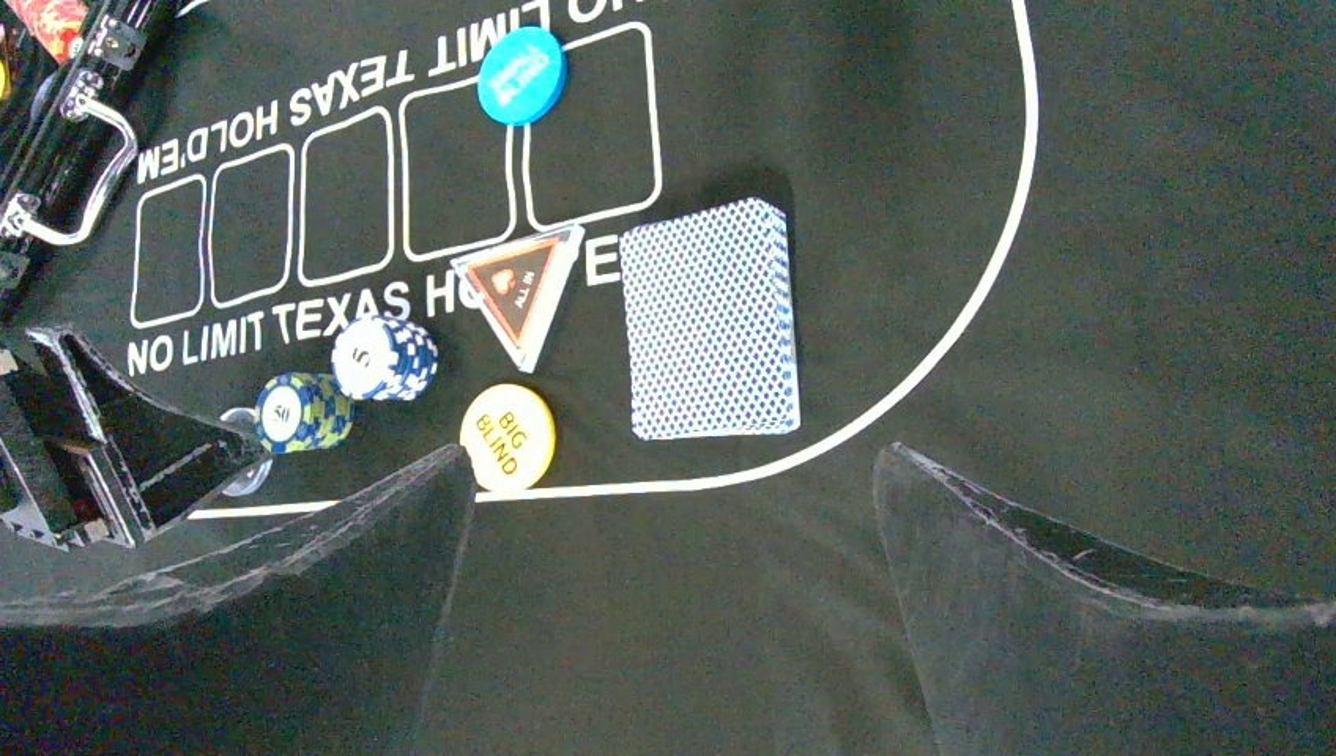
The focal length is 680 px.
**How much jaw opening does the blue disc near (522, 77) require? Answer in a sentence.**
It measures about 4.9 centimeters.

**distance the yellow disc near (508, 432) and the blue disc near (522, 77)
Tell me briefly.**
Roughly 17.6 centimeters.

